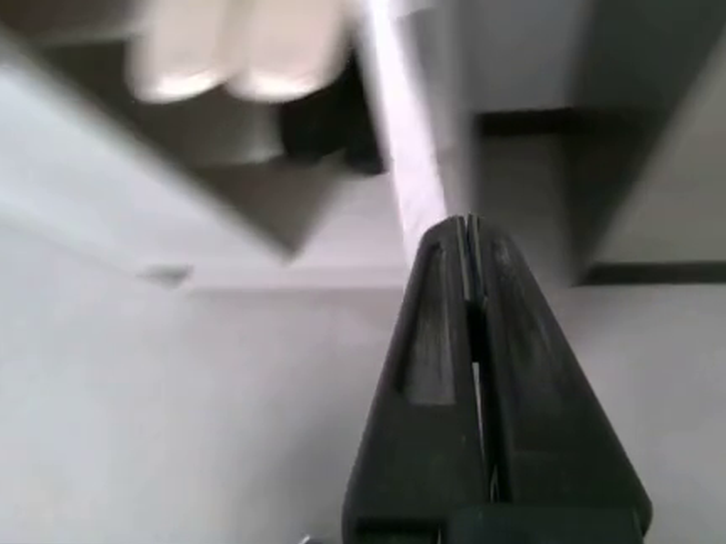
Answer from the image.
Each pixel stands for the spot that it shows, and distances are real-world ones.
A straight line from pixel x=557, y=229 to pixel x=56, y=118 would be 31.0 inches long.
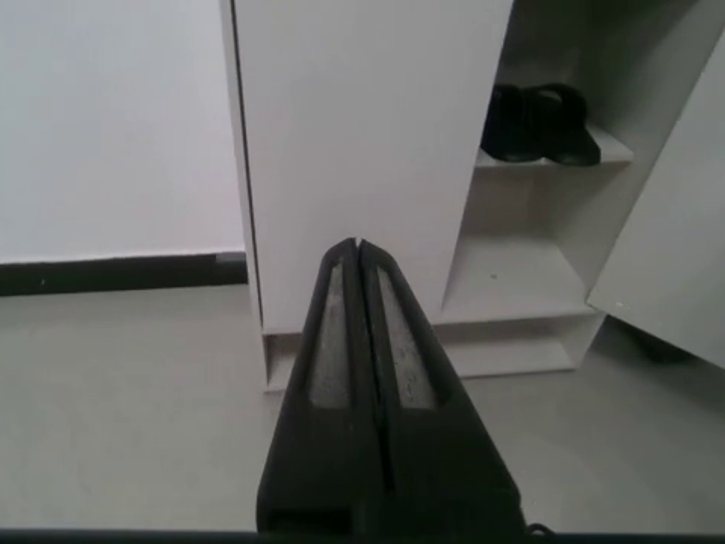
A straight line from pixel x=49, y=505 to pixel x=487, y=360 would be 29.6 inches long.
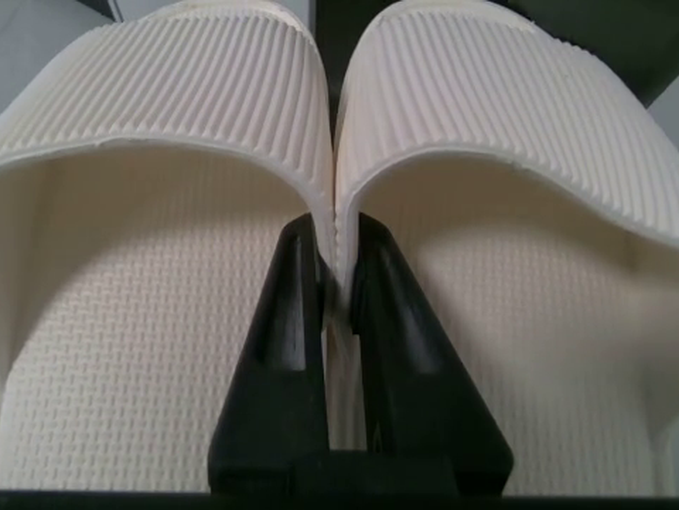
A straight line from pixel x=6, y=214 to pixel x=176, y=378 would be 2.7 inches long.
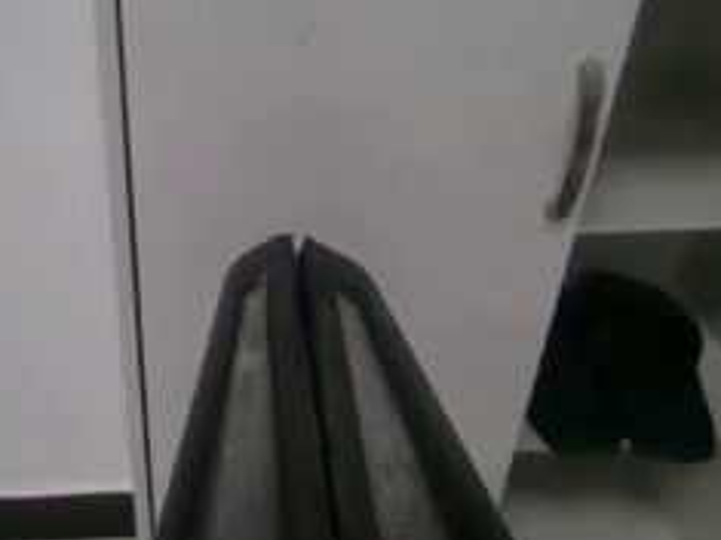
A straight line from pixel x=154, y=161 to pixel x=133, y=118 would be 1.2 inches long.
